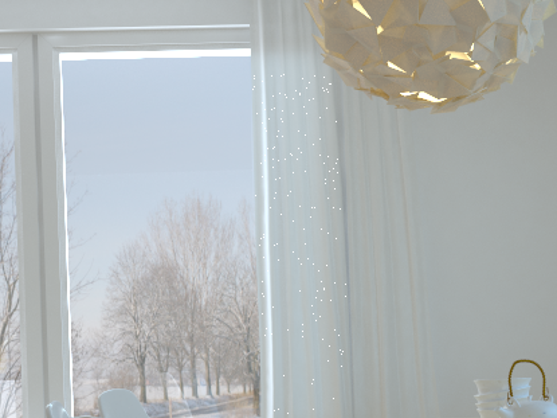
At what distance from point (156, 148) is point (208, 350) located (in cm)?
94

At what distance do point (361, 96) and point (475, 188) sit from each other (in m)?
0.67

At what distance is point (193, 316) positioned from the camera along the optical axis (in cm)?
535

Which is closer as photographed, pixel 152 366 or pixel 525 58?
pixel 525 58

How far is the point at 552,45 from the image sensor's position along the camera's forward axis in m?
5.49

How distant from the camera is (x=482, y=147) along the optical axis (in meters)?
5.41

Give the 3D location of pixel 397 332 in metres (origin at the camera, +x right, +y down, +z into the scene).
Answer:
(0.53, 0.55, 5.22)

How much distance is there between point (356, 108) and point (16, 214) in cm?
158

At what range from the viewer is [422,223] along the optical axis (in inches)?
208

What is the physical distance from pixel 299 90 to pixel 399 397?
1.43 metres

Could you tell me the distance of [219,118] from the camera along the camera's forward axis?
546 centimetres

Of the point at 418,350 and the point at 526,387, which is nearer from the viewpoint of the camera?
the point at 526,387

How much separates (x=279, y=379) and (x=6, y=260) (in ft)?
4.34

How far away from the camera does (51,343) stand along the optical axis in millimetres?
5271

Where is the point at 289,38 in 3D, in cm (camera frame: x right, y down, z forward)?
(5, -76, 535)

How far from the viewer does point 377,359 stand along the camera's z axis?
5.18 metres

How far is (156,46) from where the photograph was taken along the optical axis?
547 centimetres

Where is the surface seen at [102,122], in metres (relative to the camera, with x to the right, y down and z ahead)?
(-0.79, -0.38, 5.43)

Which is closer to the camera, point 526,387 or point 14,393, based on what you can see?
point 526,387

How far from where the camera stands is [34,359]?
17.3 ft

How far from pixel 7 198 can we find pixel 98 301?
2.00ft
